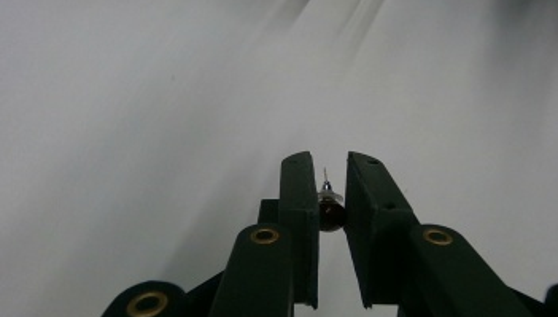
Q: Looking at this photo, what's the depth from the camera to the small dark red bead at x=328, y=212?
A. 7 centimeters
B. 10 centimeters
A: B
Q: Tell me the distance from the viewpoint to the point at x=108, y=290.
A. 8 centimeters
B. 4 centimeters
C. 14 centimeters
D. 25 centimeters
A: C
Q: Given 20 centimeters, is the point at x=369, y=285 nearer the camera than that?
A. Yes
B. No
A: A
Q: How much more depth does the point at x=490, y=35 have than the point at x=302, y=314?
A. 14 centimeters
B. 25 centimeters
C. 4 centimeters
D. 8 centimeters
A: D
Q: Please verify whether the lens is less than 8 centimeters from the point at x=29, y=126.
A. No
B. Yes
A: A
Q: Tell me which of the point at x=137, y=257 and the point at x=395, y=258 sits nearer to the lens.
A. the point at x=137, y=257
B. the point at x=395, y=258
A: B
